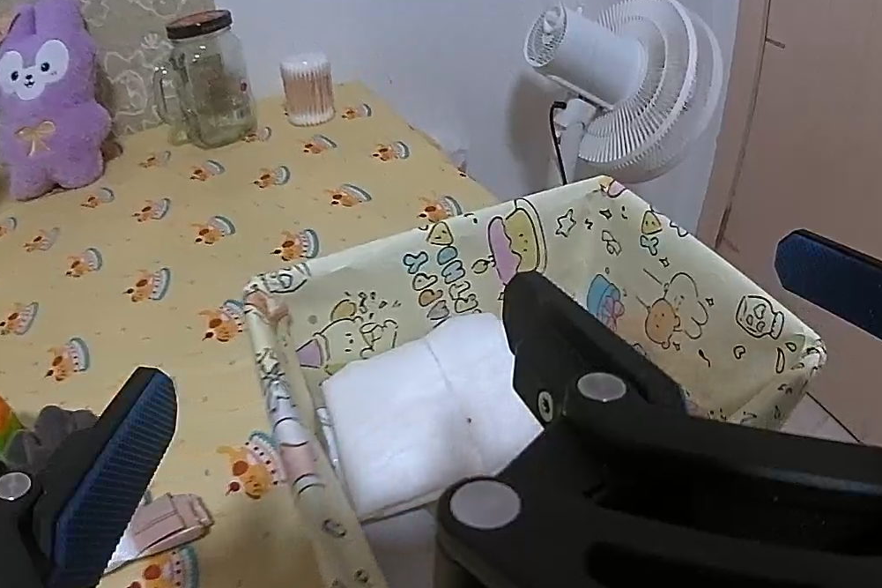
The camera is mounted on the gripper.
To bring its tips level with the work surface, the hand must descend 13.6cm.
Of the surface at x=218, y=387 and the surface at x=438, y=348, the surface at x=218, y=387 is lower.
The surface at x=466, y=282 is 6.7cm above the work surface.
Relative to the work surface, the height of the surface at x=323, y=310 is 7.9cm.
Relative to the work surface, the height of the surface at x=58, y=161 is 3.7cm.
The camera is 23.8cm above the work surface.
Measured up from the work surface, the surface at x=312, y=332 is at 6.9cm.
